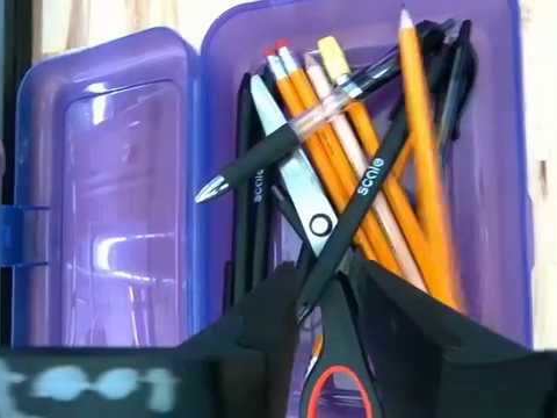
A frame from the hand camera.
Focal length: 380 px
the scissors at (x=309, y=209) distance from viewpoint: 0.173 metres.
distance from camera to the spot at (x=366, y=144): 0.175 metres.
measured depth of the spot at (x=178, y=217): 0.219 metres.
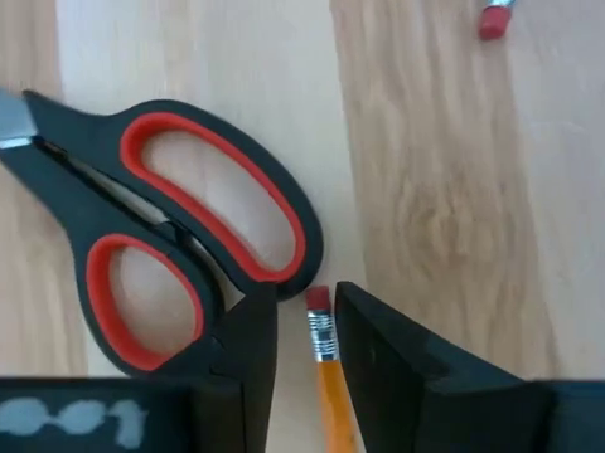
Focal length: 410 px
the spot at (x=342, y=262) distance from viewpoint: 0.117 metres.
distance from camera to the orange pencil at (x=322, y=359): 0.112 metres.
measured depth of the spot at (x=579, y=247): 0.115 metres.
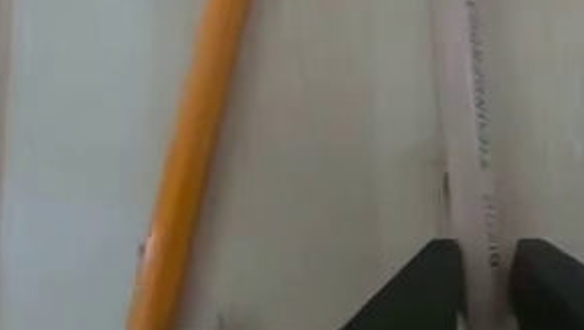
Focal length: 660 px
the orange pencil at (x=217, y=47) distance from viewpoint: 0.119 metres.
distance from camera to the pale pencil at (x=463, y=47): 0.106 metres.
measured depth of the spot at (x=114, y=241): 0.126 metres.
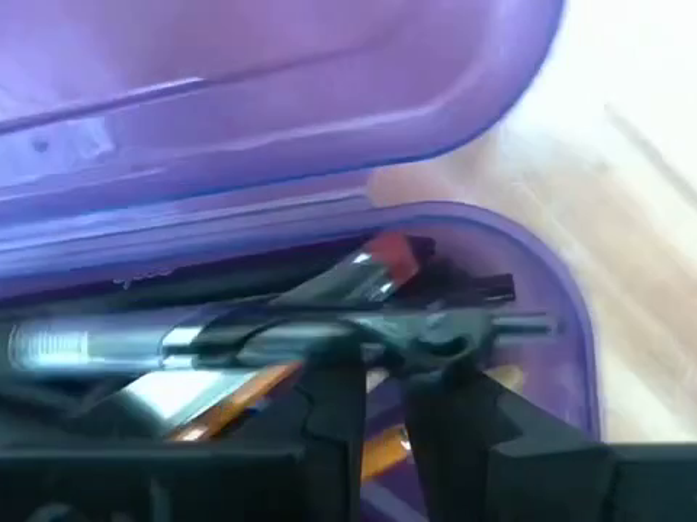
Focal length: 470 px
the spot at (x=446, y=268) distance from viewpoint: 0.109 metres.
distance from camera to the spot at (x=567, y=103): 0.104 metres.
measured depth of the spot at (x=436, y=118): 0.109 metres.
